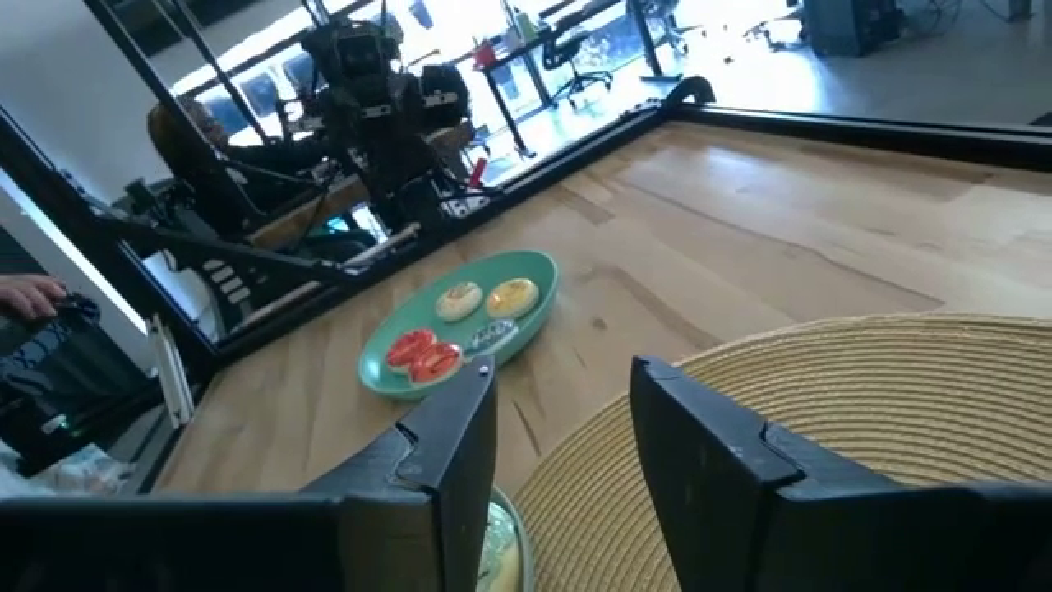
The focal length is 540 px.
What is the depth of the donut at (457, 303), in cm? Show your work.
Real span ≈ 4.7 cm
Edges: (438, 314), (479, 289)
Apparent span = √((479 - 438)² + (314 - 289)²) = 48 px
Depth = focal length × real span / apparent span = 540 × 4.7 / 48 = 52.9 cm
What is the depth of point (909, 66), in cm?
263.9
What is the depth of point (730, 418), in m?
0.077
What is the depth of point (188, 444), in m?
0.567
